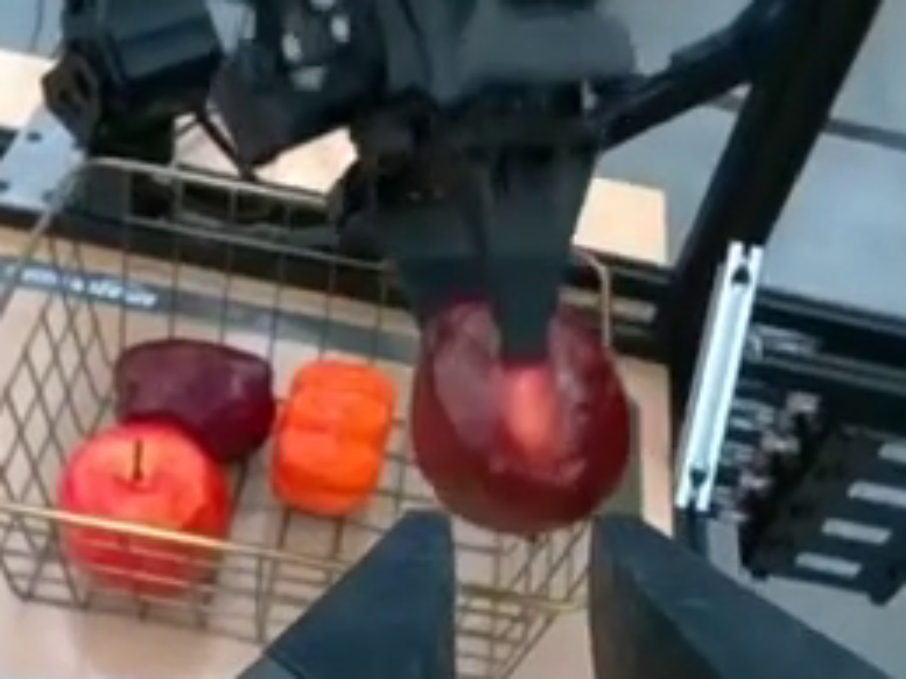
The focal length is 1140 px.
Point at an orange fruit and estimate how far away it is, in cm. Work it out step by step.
Position in the image: (330, 432)
Endpoints: (319, 514), (345, 359)
Size in the image = √((345 − 319)² + (514 − 359)²) = 157 px
Real size ≈ 7.9 cm
Depth = focal length × real size / size in the image = 1140 × 7.9 / 157 = 57.4 cm
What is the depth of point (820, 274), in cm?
219.0
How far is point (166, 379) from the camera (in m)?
0.569
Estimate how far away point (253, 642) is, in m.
0.548
